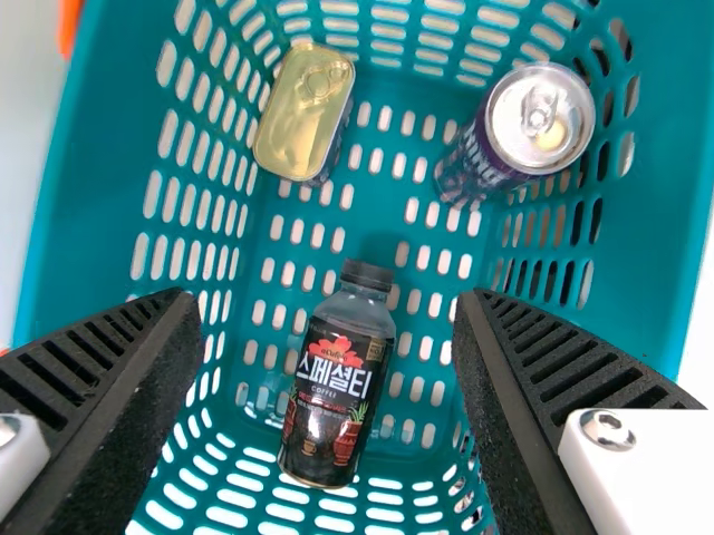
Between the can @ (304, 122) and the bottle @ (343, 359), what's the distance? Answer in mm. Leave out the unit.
174
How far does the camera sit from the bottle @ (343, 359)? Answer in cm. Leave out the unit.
30.0
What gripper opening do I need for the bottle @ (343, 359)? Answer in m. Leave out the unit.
0.062
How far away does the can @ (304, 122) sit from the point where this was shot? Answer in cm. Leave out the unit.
32.1
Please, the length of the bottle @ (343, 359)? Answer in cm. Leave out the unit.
16.0
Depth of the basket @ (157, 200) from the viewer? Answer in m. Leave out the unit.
0.235
